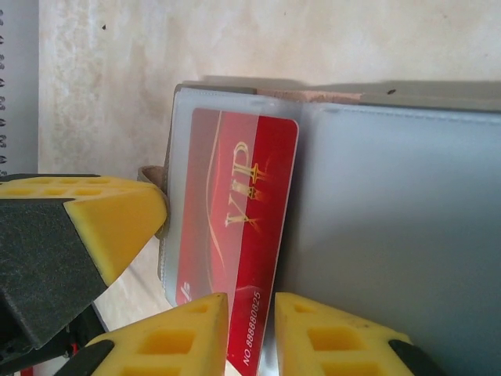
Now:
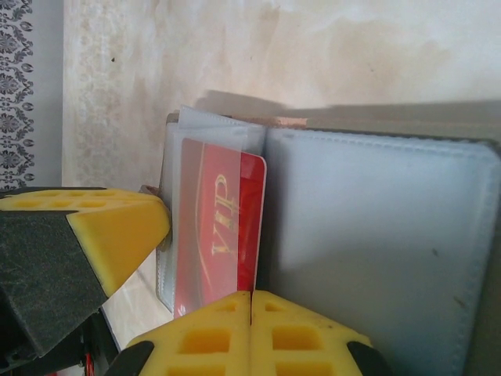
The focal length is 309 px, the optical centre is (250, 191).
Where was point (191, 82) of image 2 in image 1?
[205, 45]
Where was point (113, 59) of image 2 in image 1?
[103, 27]
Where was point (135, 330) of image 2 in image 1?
[131, 316]
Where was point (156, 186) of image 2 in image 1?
[161, 164]
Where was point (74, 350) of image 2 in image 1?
[61, 340]
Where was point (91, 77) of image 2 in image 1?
[75, 48]
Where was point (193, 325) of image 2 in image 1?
on the gripper
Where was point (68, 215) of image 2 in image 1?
moved
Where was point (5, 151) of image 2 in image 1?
out of view
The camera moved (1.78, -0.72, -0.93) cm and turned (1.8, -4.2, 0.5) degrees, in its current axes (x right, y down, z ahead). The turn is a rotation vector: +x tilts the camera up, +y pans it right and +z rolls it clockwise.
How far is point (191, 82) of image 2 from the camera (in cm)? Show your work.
In image 1: (205, 45)
Lens distortion: small
Without the rotation = (205, 45) rotated by (-1.8, 4.2, -0.5) degrees = (227, 58)
Disparity in x = 227 - 191 = 36 px
Pixels from centre = 227 - 250 = -23 px
Depth = (focal length × move right - pixels from centre × move ahead) / disparity = (309 × 1.78 - (-23) × (-0.93)) / 36 = (550.02 - 21.39) / 36 = 528.63 / 36 = 14.7 cm
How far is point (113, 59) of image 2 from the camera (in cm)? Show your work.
In image 1: (103, 27)
Lens distortion: small
Without the rotation = (103, 27) rotated by (-1.8, 4.2, -0.5) degrees = (131, 45)
Disparity in x = 131 - 113 = 18 px
Pixels from centre = 131 - 250 = -119 px
Depth = (focal length × move right - pixels from centre × move ahead) / disparity = (309 × 1.78 - (-119) × (-0.93)) / 18 = (550.02 - 110.67) / 18 = 439.35 / 18 = 24.4 cm
